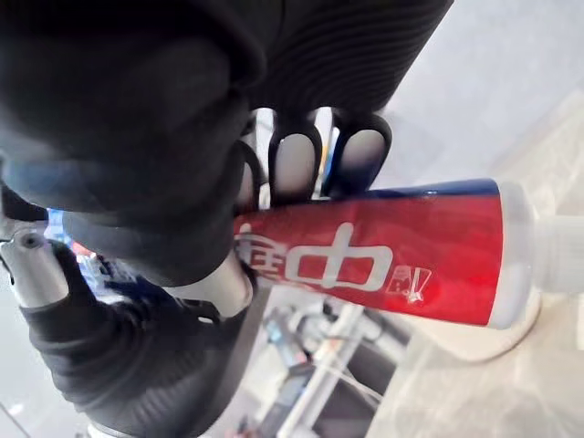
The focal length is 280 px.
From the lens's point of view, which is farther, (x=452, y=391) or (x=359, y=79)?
(x=452, y=391)

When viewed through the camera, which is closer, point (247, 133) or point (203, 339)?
point (247, 133)

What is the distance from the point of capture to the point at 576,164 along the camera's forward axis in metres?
0.28

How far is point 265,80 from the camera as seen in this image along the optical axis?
0.229ft

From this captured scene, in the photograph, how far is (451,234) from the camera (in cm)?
9.2

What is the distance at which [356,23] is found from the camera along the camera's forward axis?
0.202ft

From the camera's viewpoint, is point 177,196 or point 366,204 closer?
point 177,196

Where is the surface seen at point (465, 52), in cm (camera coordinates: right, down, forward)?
(27.1, -25.9, 40.5)

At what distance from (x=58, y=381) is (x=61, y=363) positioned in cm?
1.4

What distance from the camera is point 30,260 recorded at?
0.14 m

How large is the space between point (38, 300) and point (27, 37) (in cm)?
15.3

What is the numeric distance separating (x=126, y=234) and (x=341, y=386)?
37.07 inches

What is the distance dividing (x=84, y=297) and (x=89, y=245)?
0.379ft

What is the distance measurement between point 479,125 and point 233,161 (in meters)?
0.53

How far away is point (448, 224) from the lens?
0.09 m

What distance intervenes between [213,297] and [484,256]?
0.10 meters

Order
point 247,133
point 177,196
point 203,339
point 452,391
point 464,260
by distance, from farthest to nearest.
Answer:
point 452,391 → point 203,339 → point 247,133 → point 464,260 → point 177,196

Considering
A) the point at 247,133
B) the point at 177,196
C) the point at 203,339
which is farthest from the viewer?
the point at 203,339

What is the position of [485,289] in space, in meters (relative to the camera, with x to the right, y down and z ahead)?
(0.066, 0.020, 0.089)

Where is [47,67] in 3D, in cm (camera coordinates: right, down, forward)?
(-3.2, -2.2, 3.7)

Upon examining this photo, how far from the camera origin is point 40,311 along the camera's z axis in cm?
14.0

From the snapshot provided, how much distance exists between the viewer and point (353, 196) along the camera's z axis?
0.364 feet

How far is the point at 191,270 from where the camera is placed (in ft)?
0.28
